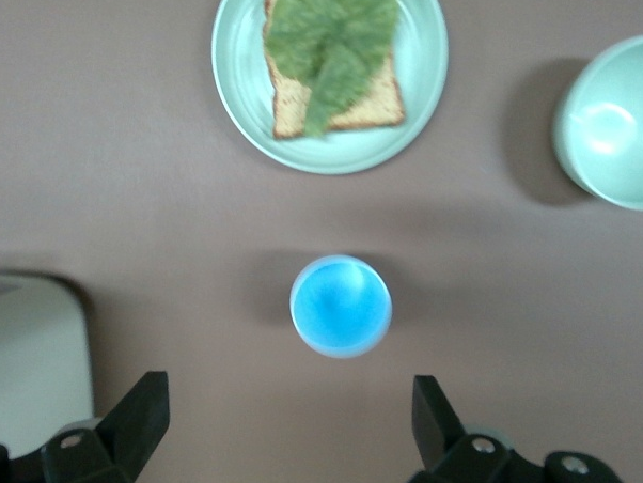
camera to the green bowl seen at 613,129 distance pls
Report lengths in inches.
From the lens, the green bowl seen at 613,129 is about 14.8 inches away.

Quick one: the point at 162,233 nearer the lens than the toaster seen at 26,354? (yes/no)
No

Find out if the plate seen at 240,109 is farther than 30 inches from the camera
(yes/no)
No

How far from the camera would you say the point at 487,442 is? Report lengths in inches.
Measured from the camera, the point at 487,442 is 4.1 inches away.

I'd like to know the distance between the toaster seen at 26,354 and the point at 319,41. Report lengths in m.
The 3D distance between the toaster seen at 26,354 and the point at 319,41 comes to 0.338 meters.

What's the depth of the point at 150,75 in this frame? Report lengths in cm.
The point at 150,75 has a depth from the camera of 37.3 centimeters.

